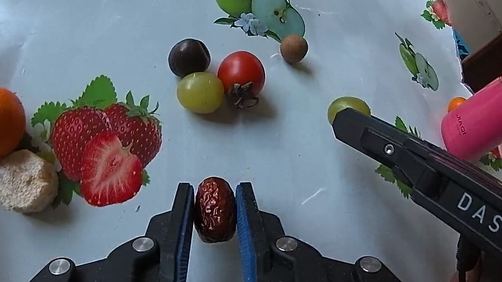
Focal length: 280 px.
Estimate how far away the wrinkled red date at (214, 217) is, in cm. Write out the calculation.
Physical size ≈ 2.8 cm
Edges: (213, 176), (215, 242)
Size in the image = √((215 - 213)² + (242 - 176)²) = 66 px
Depth = focal length · physical size / size in the image = 280 · 2.8 / 66 = 11.9 cm
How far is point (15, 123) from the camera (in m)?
0.10
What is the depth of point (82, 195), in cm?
12.3
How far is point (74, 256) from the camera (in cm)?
10.8
